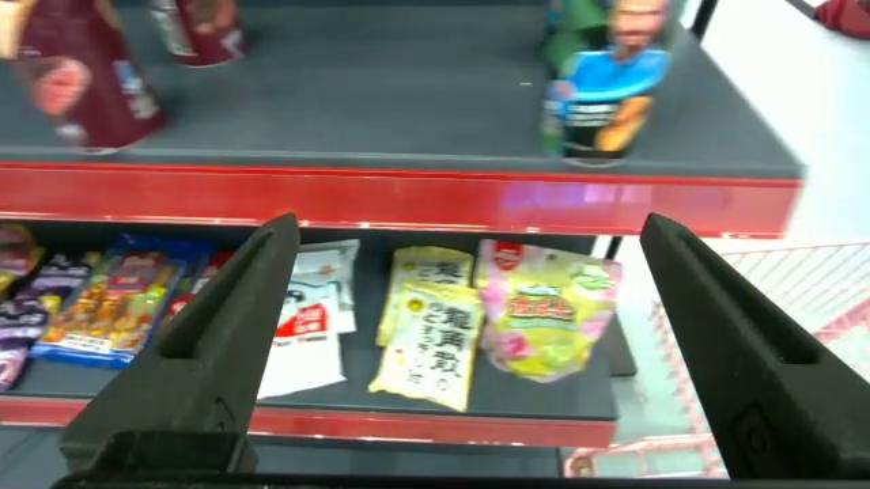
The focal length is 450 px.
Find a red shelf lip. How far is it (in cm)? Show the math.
Location: (340, 197)
Edge pixels: (399, 229), (401, 170)
Apparent span = √((401 - 399)² + (229 - 170)²) = 59 px
Physical span ≈ 4.1 cm
Distance from the camera = focal length · physical span / apparent span = 450 · 4.1 / 59 = 31.3 cm
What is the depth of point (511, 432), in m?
0.60
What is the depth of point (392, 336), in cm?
64.3
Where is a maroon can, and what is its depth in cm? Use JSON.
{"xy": [197, 22], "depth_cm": 36.4}
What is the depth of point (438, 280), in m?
0.71
